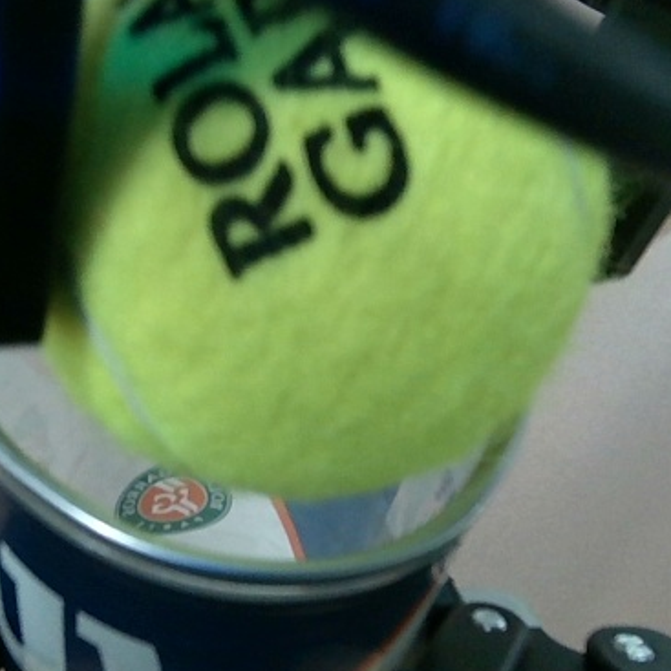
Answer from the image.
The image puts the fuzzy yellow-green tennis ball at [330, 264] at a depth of seven centimetres.
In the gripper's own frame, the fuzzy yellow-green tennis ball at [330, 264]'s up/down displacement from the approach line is seven centimetres up.
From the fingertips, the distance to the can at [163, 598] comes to nine centimetres.
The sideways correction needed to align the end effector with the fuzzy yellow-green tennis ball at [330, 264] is two centimetres to the right.
